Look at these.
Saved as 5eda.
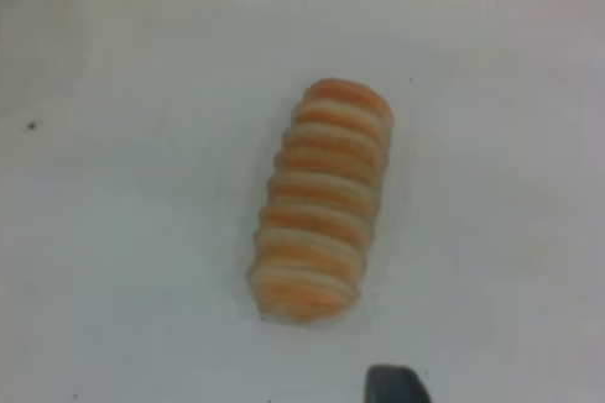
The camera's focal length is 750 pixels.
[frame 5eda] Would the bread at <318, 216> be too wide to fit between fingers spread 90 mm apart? no
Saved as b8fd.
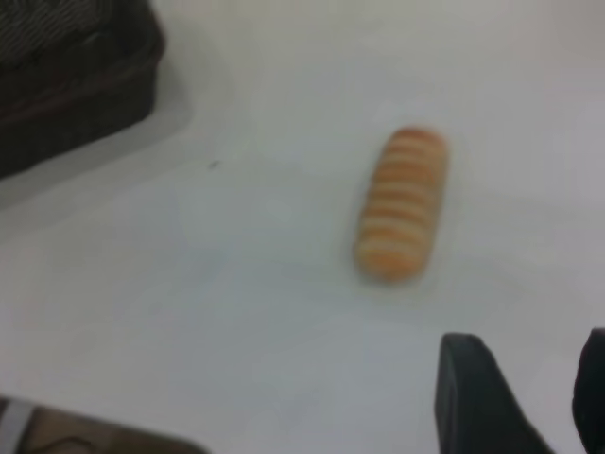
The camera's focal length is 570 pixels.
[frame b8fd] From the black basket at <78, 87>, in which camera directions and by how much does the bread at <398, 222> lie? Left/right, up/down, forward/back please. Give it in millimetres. 272 mm right, then 120 mm down, then 56 mm back
